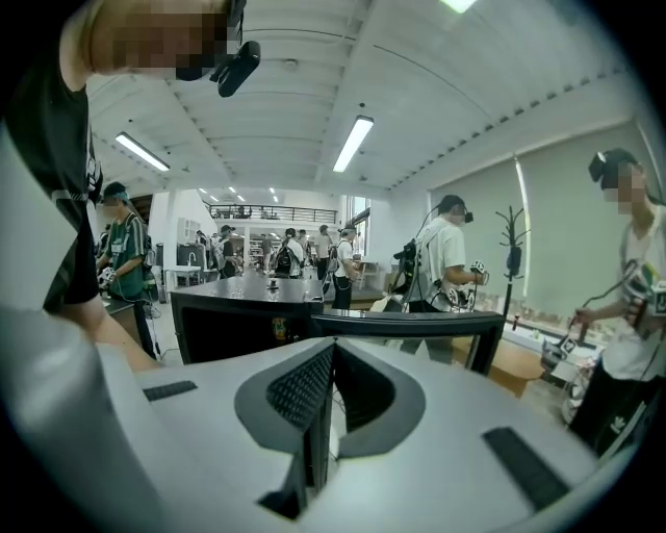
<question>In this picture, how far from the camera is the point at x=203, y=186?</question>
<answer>Approximately 8.4ft</answer>
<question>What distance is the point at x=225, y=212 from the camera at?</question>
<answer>Approximately 13.1ft</answer>
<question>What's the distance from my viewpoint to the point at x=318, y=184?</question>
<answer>Approximately 10.4ft</answer>
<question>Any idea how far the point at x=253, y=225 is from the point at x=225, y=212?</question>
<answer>Approximately 3.7ft</answer>
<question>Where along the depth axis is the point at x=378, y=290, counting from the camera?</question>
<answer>Approximately 12.3ft</answer>
